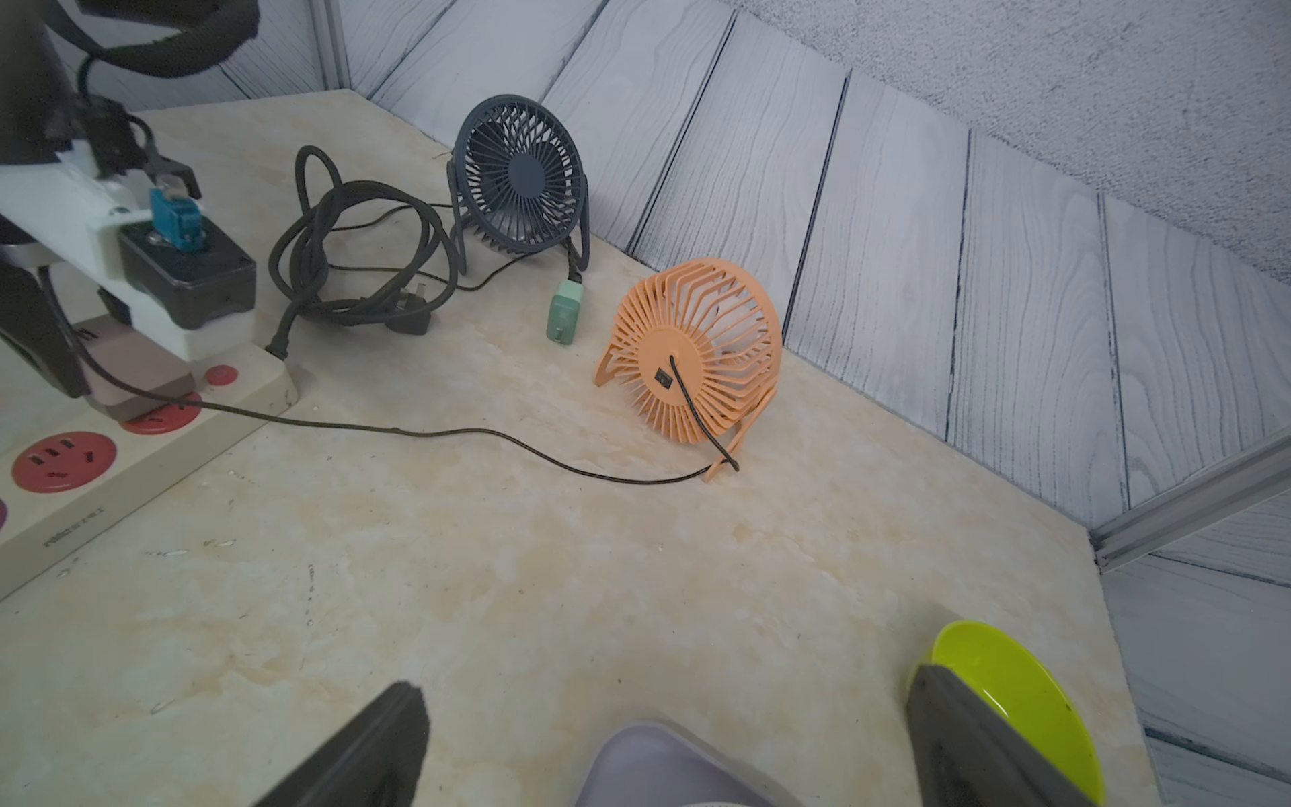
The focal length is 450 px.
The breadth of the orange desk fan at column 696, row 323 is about 135 millimeters.
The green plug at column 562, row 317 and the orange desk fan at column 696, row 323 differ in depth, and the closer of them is the orange desk fan.
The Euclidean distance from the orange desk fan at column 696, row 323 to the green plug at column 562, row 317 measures 139 millimeters.
